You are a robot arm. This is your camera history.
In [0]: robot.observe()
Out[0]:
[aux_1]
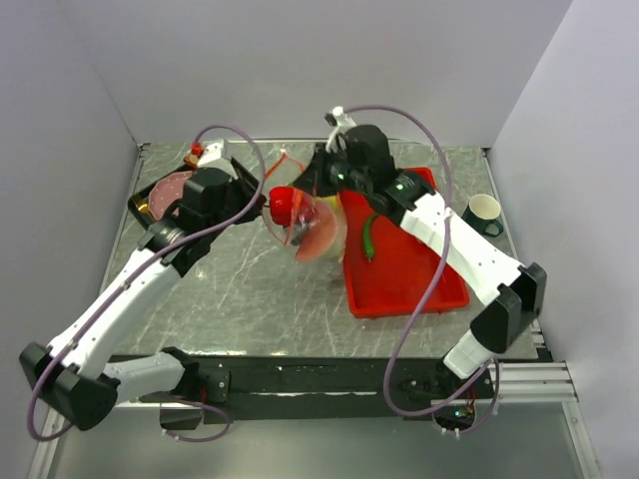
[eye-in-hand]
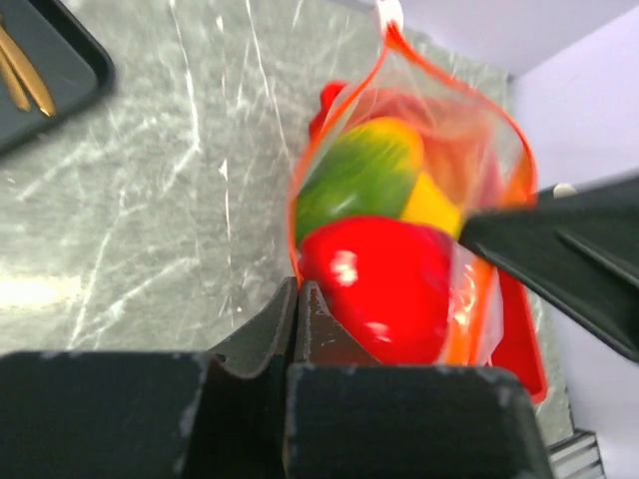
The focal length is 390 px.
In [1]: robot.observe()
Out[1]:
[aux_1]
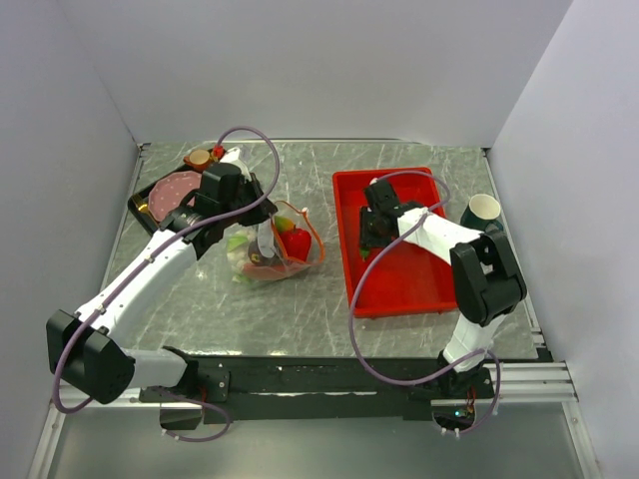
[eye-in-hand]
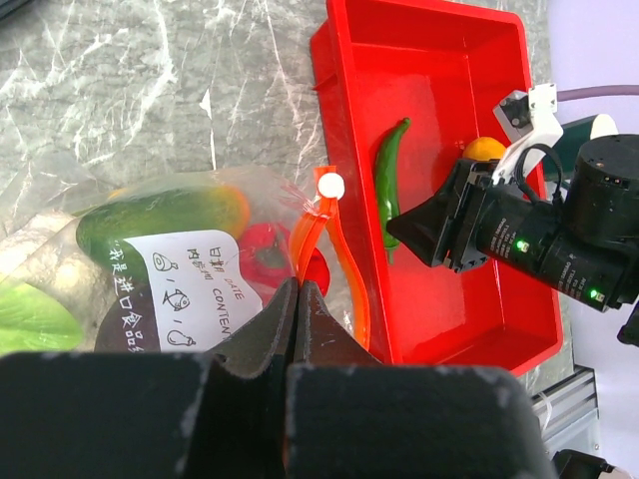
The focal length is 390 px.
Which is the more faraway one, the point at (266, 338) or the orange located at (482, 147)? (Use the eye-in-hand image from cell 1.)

the orange located at (482, 147)

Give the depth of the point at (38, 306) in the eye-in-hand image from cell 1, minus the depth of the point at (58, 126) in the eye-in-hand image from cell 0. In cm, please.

-13.3cm

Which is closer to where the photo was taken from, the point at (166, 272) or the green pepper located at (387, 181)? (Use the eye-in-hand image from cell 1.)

the point at (166, 272)

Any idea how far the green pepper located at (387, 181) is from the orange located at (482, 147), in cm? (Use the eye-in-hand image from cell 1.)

15.4cm

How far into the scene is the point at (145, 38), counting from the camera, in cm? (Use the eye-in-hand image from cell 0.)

43.9cm

